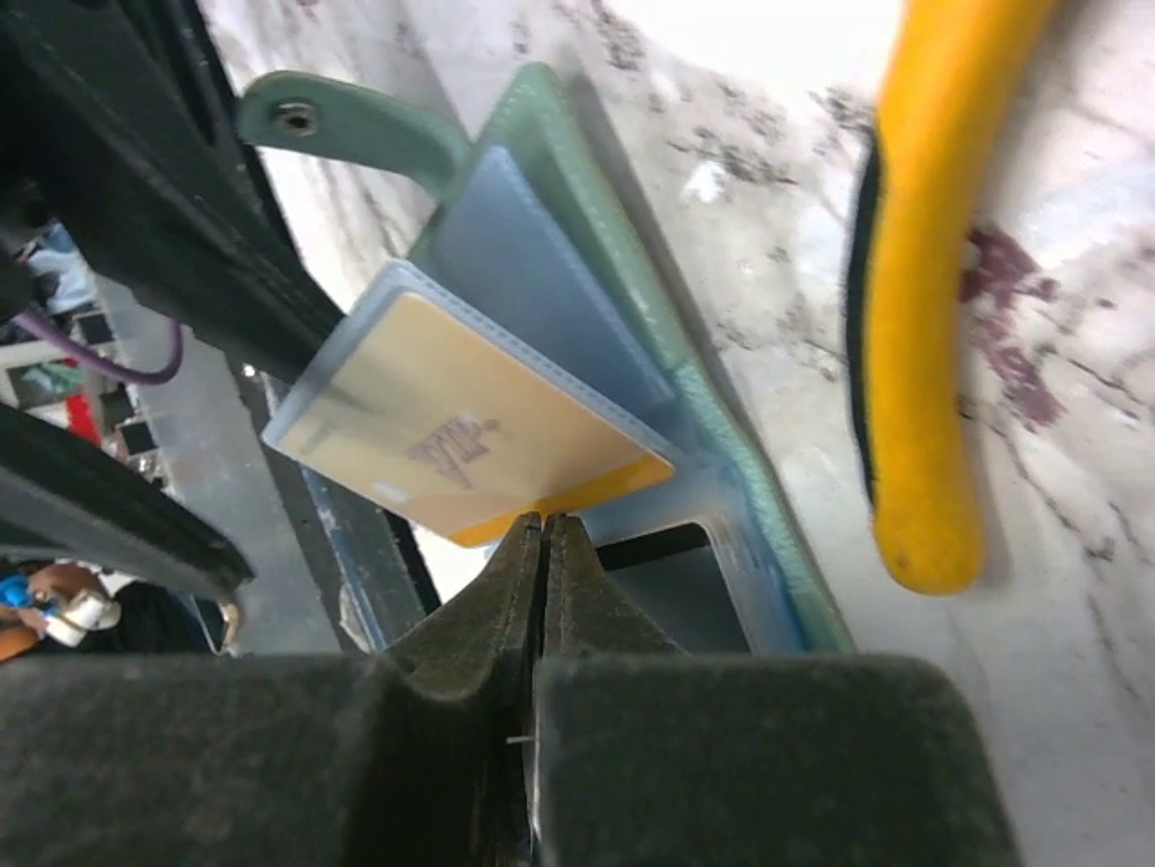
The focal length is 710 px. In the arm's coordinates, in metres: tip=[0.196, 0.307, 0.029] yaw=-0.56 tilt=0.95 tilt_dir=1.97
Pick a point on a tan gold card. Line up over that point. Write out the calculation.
Tan gold card: at (443, 434)
Going straight down, the gripper lands at: (609, 508)
Error right in the picture ≈ -0.009 m
Error up in the picture ≈ 0.025 m
Picture right, in the arm's axes = (cos(yaw), sin(yaw)) = (cos(-0.56), sin(-0.56)) = (0.847, -0.531)
Picture up, in the arm's axes = (-sin(yaw), cos(yaw)) = (0.531, 0.847)
Move = error right · picture right + error up · picture up = -0.009 · (0.847, -0.531) + 0.025 · (0.531, 0.847) = (0.006, 0.026) m
Goal = tip + move = (0.196, 0.307) + (0.006, 0.026) = (0.202, 0.333) m
Length of the move = √(0.006² + 0.026²) = 0.027 m
Lined up already (within 0.02 m)? 0.027 ≥ 0.02, so no
